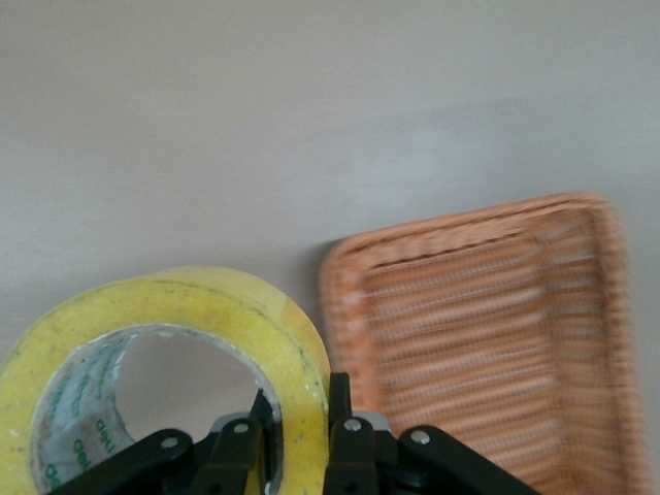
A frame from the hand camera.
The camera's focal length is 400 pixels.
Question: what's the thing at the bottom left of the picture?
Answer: a roll of yellow tape

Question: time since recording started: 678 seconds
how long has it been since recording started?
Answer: it's been 678 seconds since recording started.

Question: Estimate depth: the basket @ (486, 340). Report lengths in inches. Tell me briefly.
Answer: The range from the camera to the basket @ (486, 340) is 14.5 in.

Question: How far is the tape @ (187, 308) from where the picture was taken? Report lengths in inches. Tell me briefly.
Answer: The estimated depth of the tape @ (187, 308) from the camera is 4.6 in.

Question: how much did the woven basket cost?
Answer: can't tell from the photo

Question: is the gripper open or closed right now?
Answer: it looks partly open, with the side of the ring between its fingers.

